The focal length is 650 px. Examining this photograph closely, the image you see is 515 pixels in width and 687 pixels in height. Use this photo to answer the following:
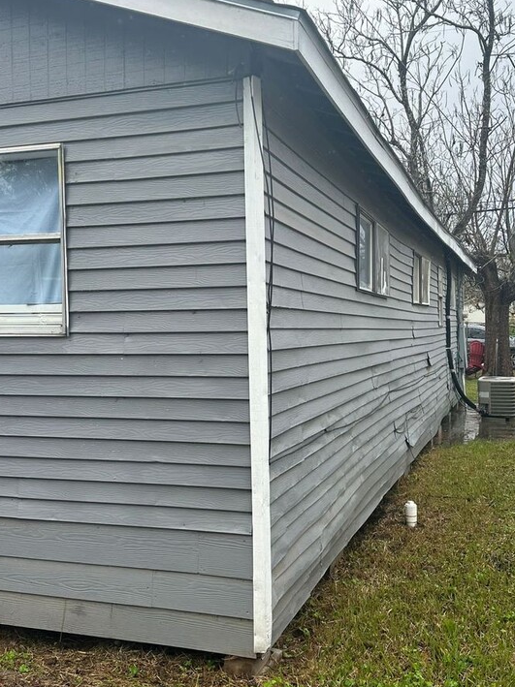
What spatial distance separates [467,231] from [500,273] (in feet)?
5.68

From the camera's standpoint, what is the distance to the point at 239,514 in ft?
10.7

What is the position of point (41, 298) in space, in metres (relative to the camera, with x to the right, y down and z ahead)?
(-1.21, -0.25, 3.67)

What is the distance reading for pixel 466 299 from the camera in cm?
3272

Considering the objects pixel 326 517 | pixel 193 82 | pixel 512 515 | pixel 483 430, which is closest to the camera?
pixel 193 82

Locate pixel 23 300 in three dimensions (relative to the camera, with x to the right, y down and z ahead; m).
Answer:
(-1.32, -0.24, 3.71)

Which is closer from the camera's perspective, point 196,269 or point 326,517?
point 196,269

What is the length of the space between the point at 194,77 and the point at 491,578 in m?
3.70

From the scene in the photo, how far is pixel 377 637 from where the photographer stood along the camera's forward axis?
3.62m

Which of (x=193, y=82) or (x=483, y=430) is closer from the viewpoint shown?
(x=193, y=82)

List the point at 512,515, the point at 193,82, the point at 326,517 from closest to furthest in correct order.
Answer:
the point at 193,82, the point at 326,517, the point at 512,515

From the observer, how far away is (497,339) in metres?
17.1

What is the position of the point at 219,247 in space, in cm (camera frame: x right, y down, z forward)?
(-19, -49, 329)

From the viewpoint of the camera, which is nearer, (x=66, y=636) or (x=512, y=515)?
(x=66, y=636)

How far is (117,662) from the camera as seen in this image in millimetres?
3407

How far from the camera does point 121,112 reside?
3.46m

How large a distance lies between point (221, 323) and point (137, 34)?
1.58 metres

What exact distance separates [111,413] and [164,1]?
2.07 meters

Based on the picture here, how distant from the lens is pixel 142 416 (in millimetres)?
3445

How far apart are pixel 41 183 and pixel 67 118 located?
0.39 m

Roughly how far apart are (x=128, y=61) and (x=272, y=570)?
2.76m

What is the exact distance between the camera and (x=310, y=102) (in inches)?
154

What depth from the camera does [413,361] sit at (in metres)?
8.63
